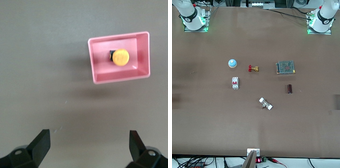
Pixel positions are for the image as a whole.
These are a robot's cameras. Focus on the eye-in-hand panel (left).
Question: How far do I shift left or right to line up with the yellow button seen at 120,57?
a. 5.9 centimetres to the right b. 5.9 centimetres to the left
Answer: a.

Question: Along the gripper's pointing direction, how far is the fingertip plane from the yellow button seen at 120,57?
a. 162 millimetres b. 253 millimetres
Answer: a.

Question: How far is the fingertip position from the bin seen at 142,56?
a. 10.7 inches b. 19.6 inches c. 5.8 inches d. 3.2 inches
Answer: a.

